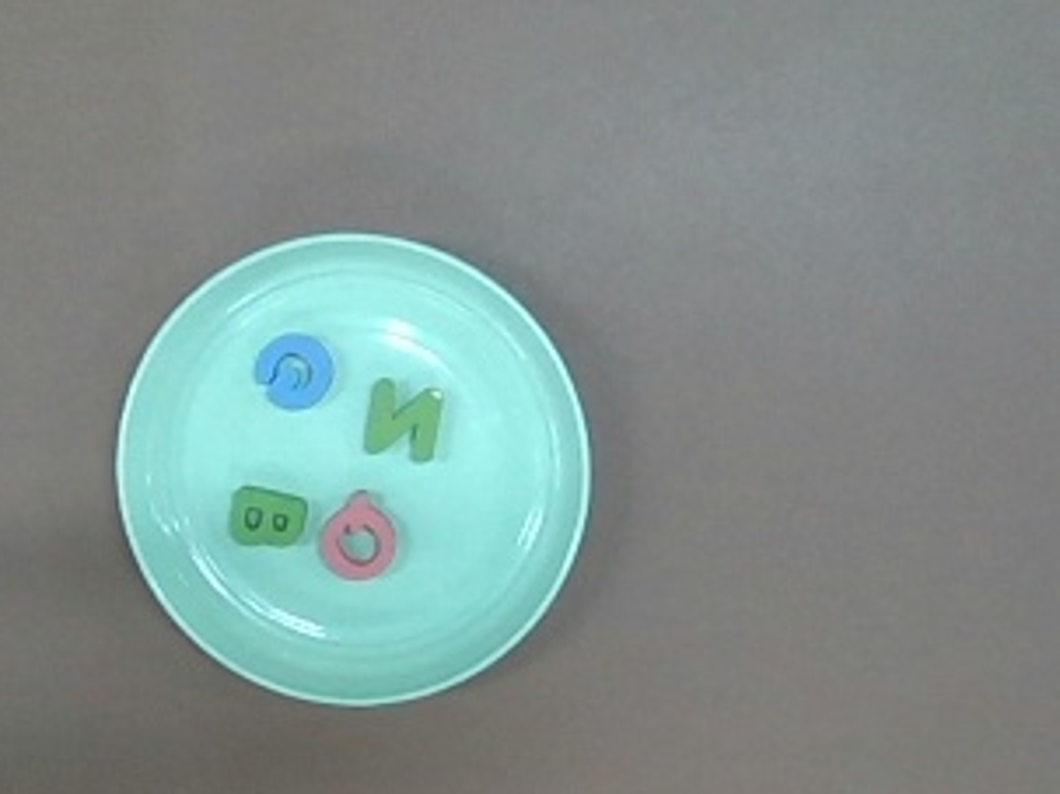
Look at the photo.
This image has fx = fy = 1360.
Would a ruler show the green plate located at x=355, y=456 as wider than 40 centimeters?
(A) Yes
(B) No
B
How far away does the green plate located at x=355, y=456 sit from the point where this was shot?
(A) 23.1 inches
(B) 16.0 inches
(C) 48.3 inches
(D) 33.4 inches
A
